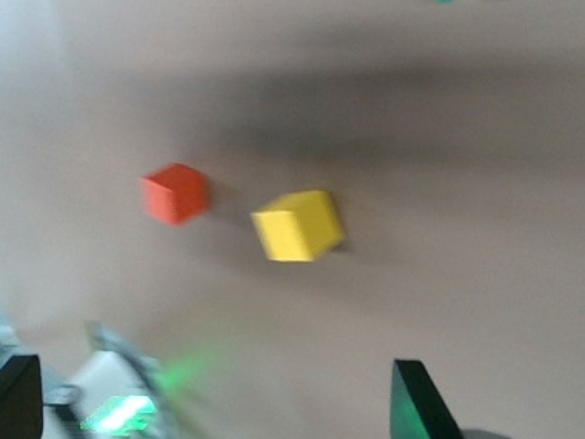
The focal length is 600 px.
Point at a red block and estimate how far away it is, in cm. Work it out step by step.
Location: (174, 191)
Endpoints: (145, 198), (206, 190)
Apparent size = √((206 − 145)² + (198 − 190)²) = 62 px
Physical size ≈ 7.0 cm
Depth = focal length × physical size / apparent size = 600 × 7.0 / 62 = 67.7 cm
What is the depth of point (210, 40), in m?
0.596
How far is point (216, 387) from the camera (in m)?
0.860
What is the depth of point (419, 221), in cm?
49.4
